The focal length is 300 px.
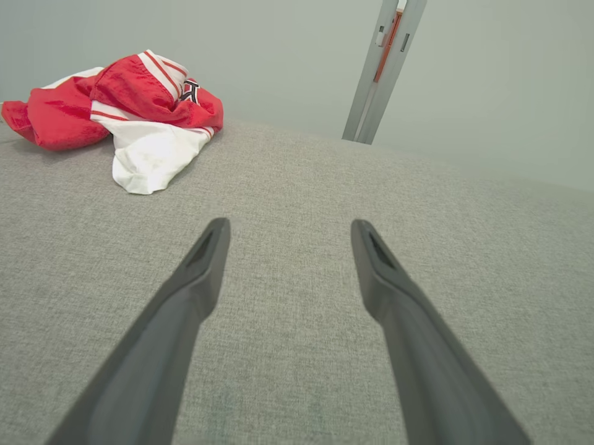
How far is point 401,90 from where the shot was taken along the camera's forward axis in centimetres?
69.4

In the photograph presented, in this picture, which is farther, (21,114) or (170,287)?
(21,114)

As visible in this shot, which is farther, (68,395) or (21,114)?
(21,114)

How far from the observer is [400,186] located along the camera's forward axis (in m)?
0.349

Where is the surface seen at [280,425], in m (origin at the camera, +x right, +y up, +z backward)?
(-0.008, -0.103, -0.154)

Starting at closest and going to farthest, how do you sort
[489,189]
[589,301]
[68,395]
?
[68,395]
[589,301]
[489,189]

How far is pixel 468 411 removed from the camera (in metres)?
0.054

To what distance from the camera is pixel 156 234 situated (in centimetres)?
22.0

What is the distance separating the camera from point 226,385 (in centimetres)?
16.0

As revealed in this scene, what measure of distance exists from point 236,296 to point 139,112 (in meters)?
0.213

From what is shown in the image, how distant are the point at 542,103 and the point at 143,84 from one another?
860 millimetres

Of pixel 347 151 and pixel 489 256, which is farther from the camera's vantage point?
pixel 347 151

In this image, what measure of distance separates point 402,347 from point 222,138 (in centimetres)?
34.4

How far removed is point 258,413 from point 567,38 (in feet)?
2.949

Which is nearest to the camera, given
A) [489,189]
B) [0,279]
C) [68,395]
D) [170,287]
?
[170,287]

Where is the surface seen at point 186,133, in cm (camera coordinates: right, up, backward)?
(-11.3, 9.1, -30.0)

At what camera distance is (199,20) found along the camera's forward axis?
605mm

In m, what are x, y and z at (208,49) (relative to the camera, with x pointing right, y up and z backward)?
(-0.195, 0.386, -0.642)

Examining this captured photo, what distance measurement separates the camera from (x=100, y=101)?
0.264 m

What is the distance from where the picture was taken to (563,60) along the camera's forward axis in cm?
65.1

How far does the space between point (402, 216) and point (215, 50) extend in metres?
0.583

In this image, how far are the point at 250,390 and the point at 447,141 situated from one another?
2.597ft

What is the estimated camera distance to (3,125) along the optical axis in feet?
1.054
